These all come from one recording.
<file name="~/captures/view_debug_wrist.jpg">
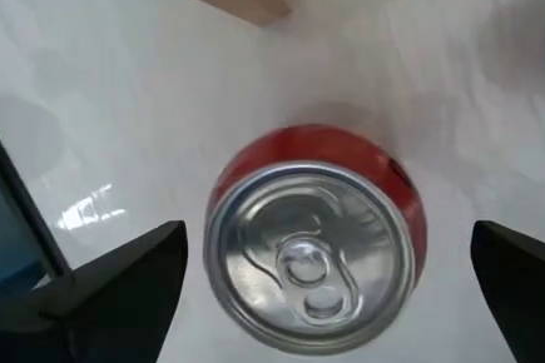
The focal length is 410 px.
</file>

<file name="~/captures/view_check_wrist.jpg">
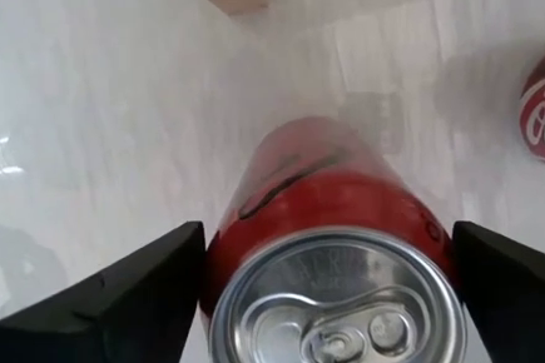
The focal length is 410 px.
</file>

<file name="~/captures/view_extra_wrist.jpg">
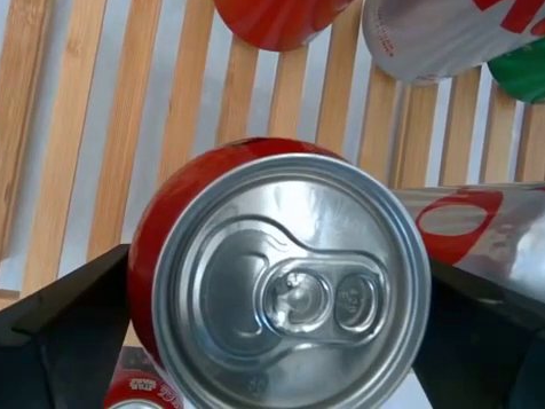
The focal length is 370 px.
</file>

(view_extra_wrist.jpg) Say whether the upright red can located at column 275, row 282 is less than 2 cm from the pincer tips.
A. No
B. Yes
A.
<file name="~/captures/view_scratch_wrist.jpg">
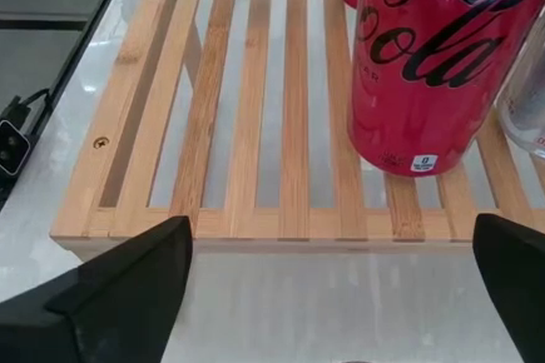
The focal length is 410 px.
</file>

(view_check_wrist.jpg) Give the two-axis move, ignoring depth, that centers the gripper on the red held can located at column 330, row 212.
Left 0.3 cm, up 1.7 cm
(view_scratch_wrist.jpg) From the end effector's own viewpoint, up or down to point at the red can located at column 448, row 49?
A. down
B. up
B.
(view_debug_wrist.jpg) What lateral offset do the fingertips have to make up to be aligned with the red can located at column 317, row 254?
Left 0.6 cm
